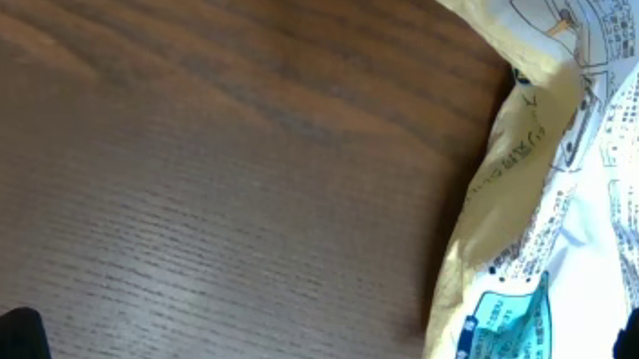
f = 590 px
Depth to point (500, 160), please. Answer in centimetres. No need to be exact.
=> 23 cm
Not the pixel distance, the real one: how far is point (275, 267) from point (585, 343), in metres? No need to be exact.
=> 0.12 m
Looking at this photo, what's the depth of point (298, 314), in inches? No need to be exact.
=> 10 in
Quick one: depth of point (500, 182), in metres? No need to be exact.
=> 0.21 m
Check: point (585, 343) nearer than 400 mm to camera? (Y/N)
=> Y
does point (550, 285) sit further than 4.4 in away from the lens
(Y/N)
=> Y
